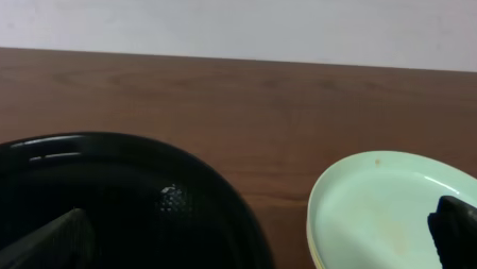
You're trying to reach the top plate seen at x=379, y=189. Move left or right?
Pretty sure it's right.
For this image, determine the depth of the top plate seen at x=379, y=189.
Close to 33.5 cm.
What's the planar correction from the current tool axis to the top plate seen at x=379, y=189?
It's 12.2 cm right and 14.3 cm down.
